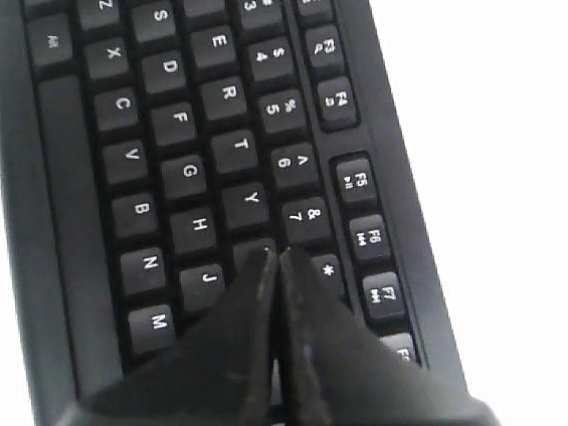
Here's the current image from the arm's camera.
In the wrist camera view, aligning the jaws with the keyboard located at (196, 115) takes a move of 0.027 m left and 0.032 m up.
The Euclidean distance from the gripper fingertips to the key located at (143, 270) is 0.063 m.
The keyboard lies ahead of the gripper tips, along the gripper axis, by 0.068 m.
